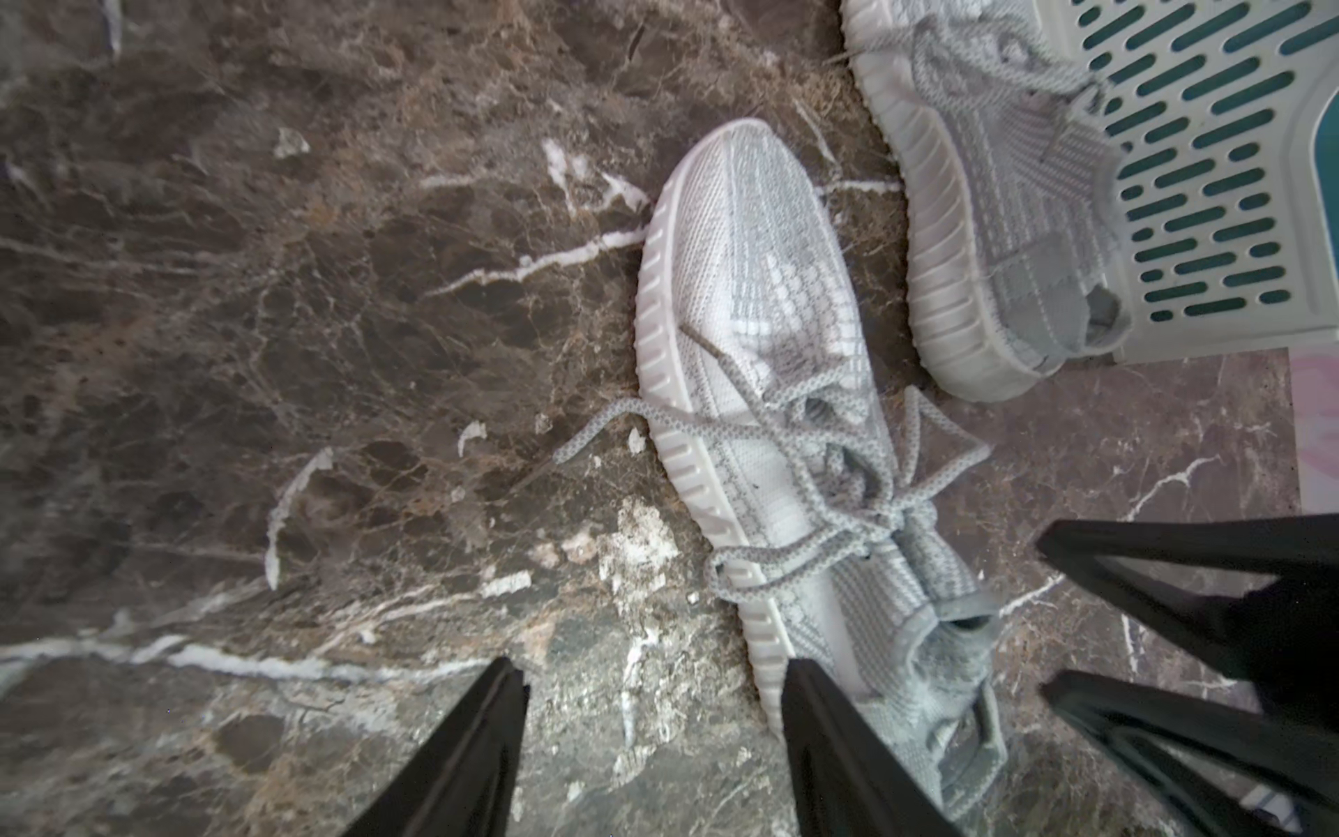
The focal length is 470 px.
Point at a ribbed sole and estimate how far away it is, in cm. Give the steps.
Location: (959, 338)
Edge pixels: (860, 54), (995, 400)
Span in pixels = √((995 − 860)² + (400 − 54)²) = 371 px
Real span ≈ 16.8 cm
Depth = focal length × real span / span in pixels = 470 × 16.8 / 371 = 21.3 cm
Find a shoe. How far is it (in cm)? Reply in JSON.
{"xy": [983, 111], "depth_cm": 19.5}
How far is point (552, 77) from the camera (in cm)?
17.7
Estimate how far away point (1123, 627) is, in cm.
30.7
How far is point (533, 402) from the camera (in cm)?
17.1
